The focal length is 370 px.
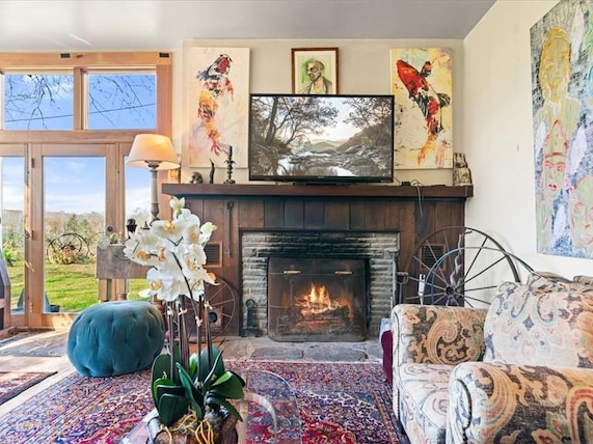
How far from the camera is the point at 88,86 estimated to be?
3.82m

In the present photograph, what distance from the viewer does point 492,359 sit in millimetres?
1571

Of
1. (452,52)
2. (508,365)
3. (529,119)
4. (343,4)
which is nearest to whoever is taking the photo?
(508,365)

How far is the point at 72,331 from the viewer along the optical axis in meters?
2.49

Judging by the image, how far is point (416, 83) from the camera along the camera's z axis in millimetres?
3412

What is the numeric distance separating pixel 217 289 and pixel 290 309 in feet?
2.23

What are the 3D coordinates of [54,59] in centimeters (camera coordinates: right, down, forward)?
(-239, -160, 372)

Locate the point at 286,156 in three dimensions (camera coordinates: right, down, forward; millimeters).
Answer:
(-89, -578, 3257)

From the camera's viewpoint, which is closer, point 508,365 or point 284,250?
point 508,365

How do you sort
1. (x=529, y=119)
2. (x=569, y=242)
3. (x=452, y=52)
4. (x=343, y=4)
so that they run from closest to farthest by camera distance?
(x=569, y=242), (x=529, y=119), (x=343, y=4), (x=452, y=52)

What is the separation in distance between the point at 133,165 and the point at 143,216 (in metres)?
0.53

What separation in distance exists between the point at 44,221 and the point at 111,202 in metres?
0.71

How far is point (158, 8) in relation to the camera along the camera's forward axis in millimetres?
2975

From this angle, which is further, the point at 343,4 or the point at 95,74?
the point at 95,74

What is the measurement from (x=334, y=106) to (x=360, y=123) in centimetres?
27

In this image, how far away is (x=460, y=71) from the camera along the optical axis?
3.43 metres

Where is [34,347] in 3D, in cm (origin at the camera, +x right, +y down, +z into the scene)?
(-224, 107, 323)

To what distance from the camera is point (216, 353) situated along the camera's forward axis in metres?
1.18

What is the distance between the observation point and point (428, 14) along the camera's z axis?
3014mm

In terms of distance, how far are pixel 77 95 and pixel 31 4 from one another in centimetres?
94

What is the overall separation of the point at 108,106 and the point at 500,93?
359 centimetres

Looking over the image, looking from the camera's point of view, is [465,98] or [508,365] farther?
[465,98]

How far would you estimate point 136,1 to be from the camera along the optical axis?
2.87 meters
